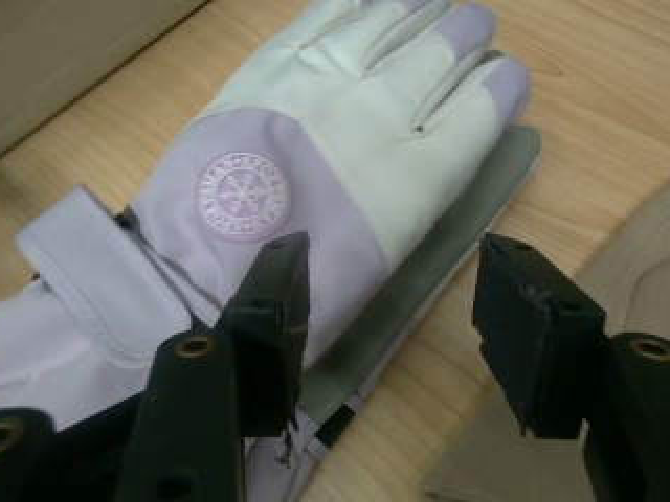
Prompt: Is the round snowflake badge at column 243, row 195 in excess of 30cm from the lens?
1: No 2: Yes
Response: 1: No

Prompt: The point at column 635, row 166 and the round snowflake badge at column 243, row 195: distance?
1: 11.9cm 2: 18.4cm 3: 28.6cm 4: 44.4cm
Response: 2: 18.4cm

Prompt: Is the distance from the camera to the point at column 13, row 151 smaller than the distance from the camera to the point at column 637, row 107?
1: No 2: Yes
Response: 1: No

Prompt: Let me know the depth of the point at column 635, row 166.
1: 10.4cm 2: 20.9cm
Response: 2: 20.9cm

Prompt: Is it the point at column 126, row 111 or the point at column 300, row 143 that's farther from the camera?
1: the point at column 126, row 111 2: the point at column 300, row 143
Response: 1: the point at column 126, row 111

